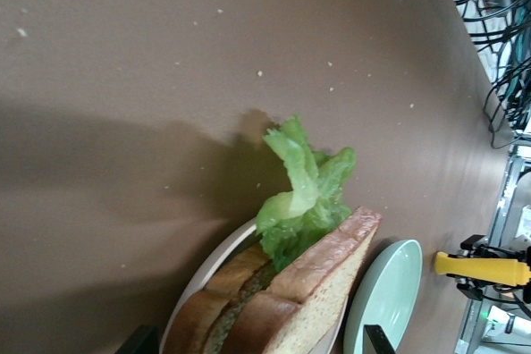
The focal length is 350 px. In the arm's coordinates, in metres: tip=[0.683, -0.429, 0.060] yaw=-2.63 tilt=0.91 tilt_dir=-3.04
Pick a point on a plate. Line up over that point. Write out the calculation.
Plate: pixel (198, 282)
Spot straight below the gripper: (236, 315)
Error right in the image: about -0.003 m
Error up in the image: about 0.010 m
Image right, in the arm's axes = (cos(yaw), sin(yaw)) = (cos(-2.63), sin(-2.63)) = (-0.872, -0.490)
Image up, in the arm's axes = (-sin(yaw), cos(yaw)) = (0.490, -0.872)
Move = error right * image right + error up * image up = -0.003 * (-0.872, -0.490) + 0.010 * (0.490, -0.872) = (0.008, -0.007) m
Target = tip + move = (0.683, -0.429) + (0.008, -0.007) = (0.691, -0.436) m
Length of the move = sqrt(0.008^2 + (-0.007)^2) = 0.011 m
Lined up before moving (within 0.02 m)? 0.011 < 0.02, so yes
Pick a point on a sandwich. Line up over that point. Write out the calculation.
Sandwich: pixel (290, 332)
Spot straight below the gripper: (236, 315)
Error right in the image: about 0.012 m
Error up in the image: about -0.005 m
Image right, in the arm's axes = (cos(yaw), sin(yaw)) = (cos(-2.63), sin(-2.63)) = (-0.872, -0.490)
Image up, in the arm's axes = (-sin(yaw), cos(yaw)) = (0.490, -0.872)
Move = error right * image right + error up * image up = 0.012 * (-0.872, -0.490) + (-0.005) * (0.490, -0.872) = (-0.013, -0.002) m
Target = tip + move = (0.683, -0.429) + (-0.013, -0.002) = (0.670, -0.431) m
Length of the move = sqrt((-0.013)^2 + (-0.002)^2) = 0.013 m
Lined up before moving (within 0.02 m)? 0.013 < 0.02, so yes
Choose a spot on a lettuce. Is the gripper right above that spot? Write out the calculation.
Lettuce: pixel (303, 193)
Spot straight below the gripper: (236, 315)
Error right in the image: about 0.067 m
Error up in the image: about 0.043 m
Image right, in the arm's axes = (cos(yaw), sin(yaw)) = (cos(-2.63), sin(-2.63)) = (-0.872, -0.490)
Image up, in the arm's axes = (-sin(yaw), cos(yaw)) = (0.490, -0.872)
Move = error right * image right + error up * image up = 0.067 * (-0.872, -0.490) + 0.043 * (0.490, -0.872) = (-0.037, -0.070) m
Target = tip + move = (0.683, -0.429) + (-0.037, -0.070) = (0.646, -0.499) m
Length of the move = sqrt((-0.037)^2 + (-0.070)^2) = 0.079 m
Lined up (within 0.02 m)? 0.079 >= 0.02, so no
